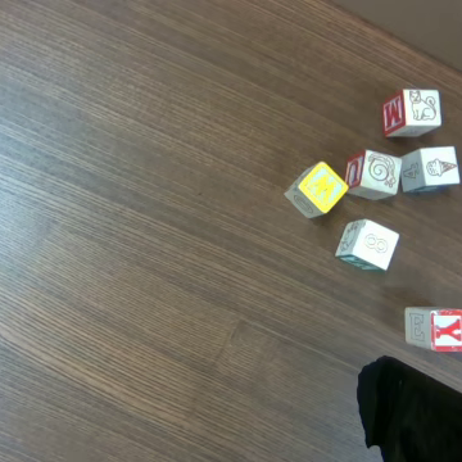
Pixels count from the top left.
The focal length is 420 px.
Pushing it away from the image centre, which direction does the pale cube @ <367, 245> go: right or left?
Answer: right
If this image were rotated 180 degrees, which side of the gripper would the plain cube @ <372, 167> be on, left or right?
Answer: left
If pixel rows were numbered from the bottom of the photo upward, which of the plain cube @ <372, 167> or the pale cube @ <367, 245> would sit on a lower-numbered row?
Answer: the pale cube
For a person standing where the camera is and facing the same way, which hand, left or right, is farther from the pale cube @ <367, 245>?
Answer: left
